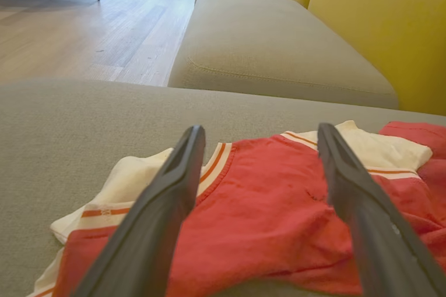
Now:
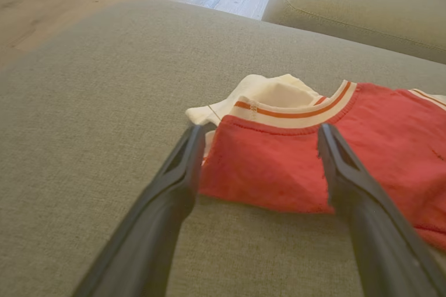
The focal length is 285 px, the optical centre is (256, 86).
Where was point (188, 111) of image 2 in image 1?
[51, 224]
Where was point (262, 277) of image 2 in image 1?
out of view
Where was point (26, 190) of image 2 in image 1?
out of view
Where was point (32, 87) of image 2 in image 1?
out of view
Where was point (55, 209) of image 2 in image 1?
out of view
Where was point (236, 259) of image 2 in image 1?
out of view
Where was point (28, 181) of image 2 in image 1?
out of view
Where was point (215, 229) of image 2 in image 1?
out of view
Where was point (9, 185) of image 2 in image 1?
out of view
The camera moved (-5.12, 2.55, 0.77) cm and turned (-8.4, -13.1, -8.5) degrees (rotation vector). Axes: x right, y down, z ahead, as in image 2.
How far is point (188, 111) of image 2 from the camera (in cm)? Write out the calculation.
In image 1: (51, 224)
Lens distortion: too large to triangulate
Depth ≈ 23.1 cm
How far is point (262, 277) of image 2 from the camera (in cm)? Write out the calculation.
In image 1: out of view, so can't triangulate
Depth ≈ 15.9 cm
